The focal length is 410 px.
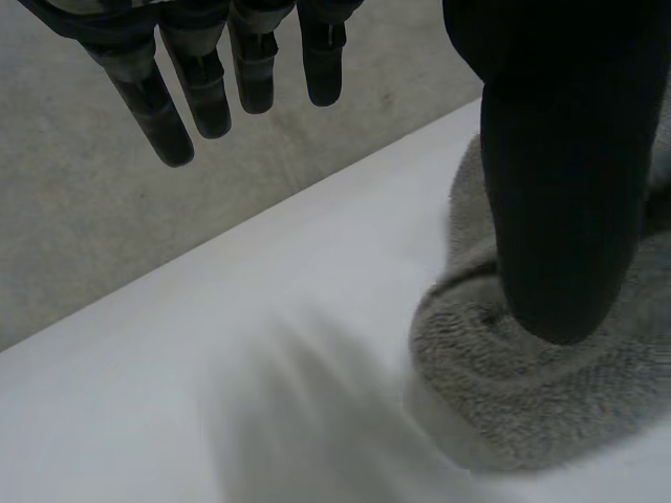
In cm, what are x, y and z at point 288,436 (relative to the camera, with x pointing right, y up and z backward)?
(-3.2, -12.2, -27.5)

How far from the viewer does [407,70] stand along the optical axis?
71.4cm

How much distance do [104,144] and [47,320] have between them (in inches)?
9.99

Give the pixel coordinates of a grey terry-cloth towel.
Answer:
(545, 398)

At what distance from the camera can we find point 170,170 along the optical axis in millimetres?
587

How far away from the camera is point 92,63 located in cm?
51.8

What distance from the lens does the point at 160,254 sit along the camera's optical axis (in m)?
0.61

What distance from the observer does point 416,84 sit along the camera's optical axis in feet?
2.39

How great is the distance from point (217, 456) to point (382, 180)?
16.39 inches

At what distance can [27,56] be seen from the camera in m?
0.49

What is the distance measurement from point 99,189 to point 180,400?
36.1 centimetres

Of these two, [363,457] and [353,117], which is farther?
[353,117]

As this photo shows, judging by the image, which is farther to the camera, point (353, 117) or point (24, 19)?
point (353, 117)

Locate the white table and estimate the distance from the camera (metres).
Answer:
(211, 367), 0.356 metres

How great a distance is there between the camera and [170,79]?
1.836ft

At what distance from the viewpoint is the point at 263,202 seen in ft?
2.15

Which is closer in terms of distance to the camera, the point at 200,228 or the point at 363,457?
the point at 363,457

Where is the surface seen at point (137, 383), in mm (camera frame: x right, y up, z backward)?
(-181, -117, -373)

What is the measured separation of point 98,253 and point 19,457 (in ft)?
0.98
